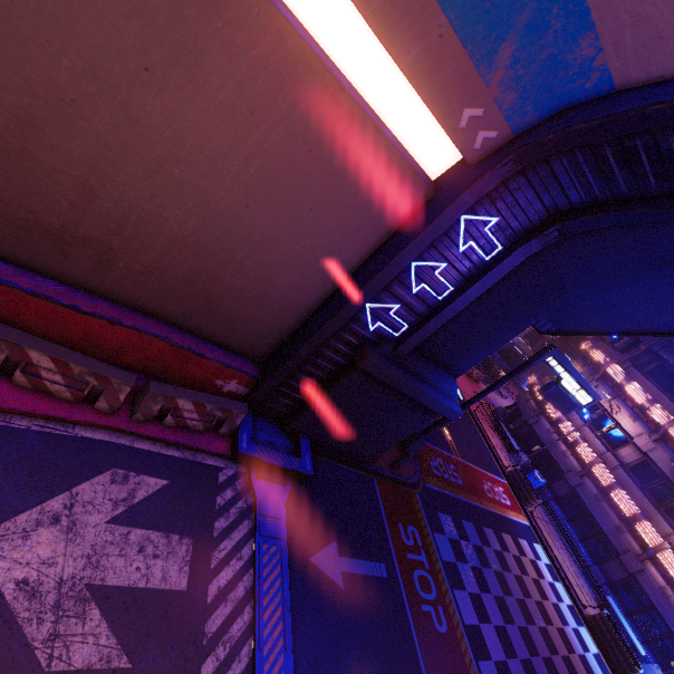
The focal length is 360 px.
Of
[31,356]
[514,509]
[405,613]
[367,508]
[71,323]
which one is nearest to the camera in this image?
[31,356]

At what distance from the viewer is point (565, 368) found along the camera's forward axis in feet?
45.6

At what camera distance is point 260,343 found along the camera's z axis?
9627mm

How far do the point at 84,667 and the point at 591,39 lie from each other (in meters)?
11.3

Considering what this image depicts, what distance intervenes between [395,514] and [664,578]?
59.4 ft

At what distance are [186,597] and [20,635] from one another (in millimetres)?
2378

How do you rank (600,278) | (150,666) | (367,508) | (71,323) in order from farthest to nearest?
(367,508) → (600,278) → (71,323) → (150,666)

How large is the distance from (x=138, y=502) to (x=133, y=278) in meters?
4.55

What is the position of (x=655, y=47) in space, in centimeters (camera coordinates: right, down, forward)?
(410, -373, 459)

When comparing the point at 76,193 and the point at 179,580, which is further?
the point at 179,580

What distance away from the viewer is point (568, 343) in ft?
183

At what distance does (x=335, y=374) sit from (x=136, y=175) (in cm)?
648

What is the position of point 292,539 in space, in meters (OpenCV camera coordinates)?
(-1.09, 5.03, 8.88)

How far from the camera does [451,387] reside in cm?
1113

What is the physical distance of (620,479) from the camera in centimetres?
2225

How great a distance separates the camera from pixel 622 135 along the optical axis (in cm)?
541

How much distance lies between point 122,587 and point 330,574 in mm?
4940

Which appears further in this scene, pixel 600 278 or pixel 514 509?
pixel 514 509

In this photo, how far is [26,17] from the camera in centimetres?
462

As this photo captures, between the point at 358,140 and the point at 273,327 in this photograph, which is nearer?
the point at 358,140

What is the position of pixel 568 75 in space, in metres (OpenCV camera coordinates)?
(3.56, -4.03, 5.49)

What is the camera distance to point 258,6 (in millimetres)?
5086

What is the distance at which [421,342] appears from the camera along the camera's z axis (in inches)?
375
